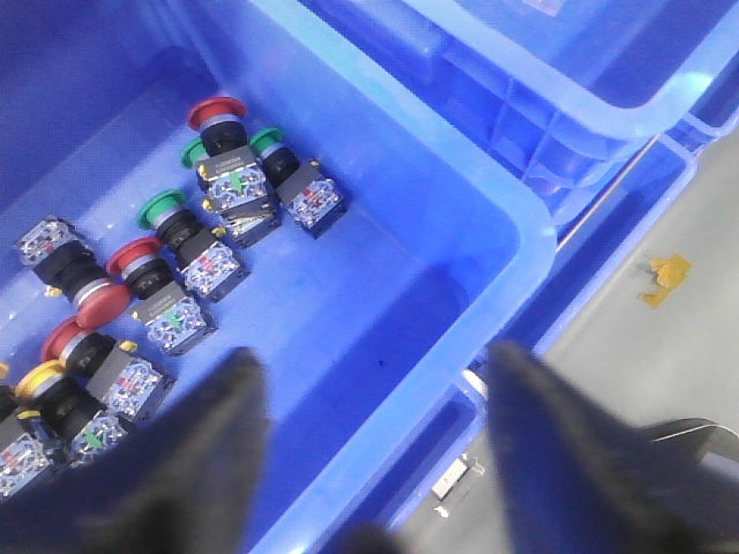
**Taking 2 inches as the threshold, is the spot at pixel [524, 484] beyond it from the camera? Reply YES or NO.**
YES.

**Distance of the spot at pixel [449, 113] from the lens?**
13.6 inches.

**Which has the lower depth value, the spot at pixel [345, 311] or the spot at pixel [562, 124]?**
The spot at pixel [562, 124].

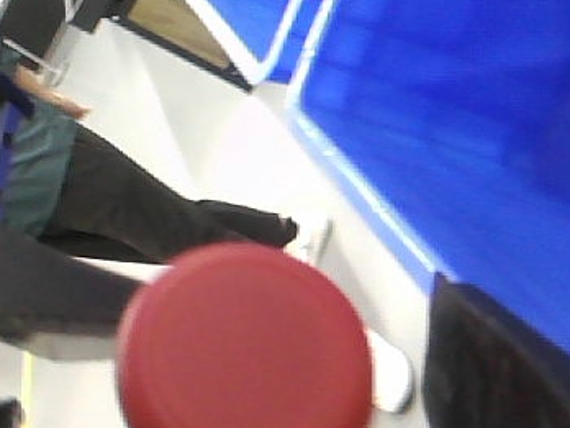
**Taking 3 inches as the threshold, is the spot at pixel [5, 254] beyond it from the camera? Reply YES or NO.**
YES.

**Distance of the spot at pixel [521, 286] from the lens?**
12.5 inches.

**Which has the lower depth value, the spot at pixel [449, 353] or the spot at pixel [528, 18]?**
The spot at pixel [449, 353].

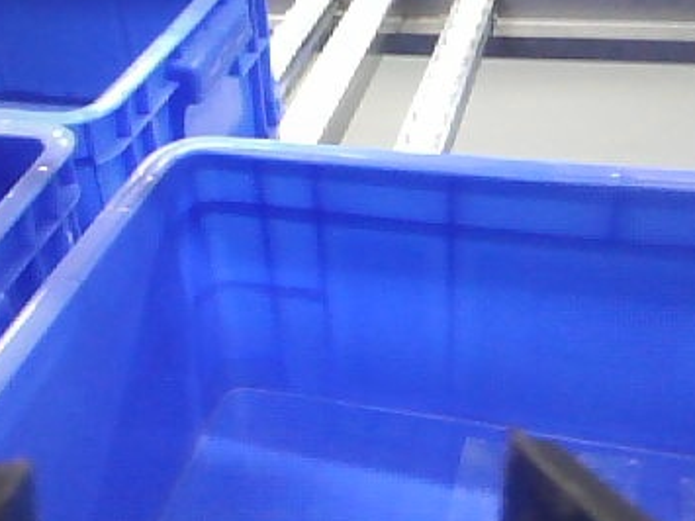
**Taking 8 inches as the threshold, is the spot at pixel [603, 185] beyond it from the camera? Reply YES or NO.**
YES.

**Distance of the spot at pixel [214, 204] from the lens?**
18.9 inches.

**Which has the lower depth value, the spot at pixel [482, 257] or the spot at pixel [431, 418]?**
The spot at pixel [482, 257].

